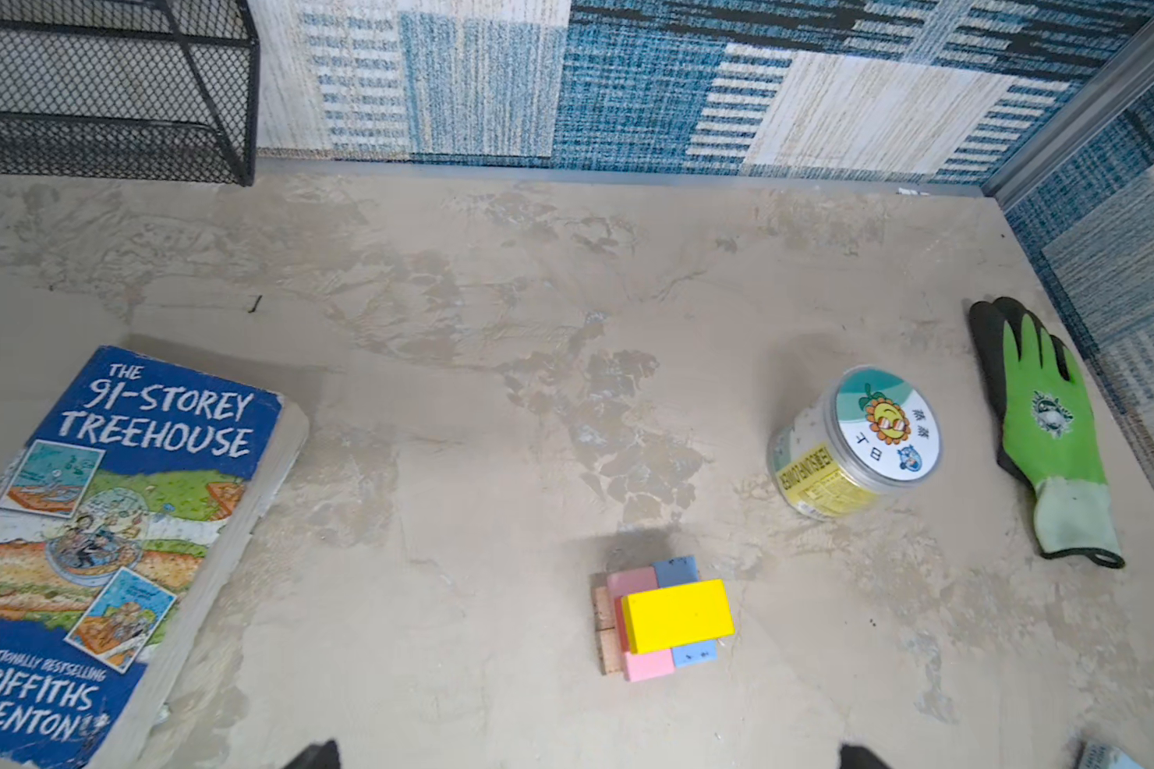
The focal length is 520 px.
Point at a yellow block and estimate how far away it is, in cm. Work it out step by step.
Position in the image: (673, 616)
Edges: (626, 626), (728, 606)
Apparent size = √((728 - 626)² + (626 - 606)²) = 104 px
True size ≈ 6.3 cm
Distance = focal length · true size / apparent size = 520 · 6.3 / 104 = 31.5 cm
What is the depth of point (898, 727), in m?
0.36
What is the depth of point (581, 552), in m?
0.36
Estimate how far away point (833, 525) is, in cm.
41.2
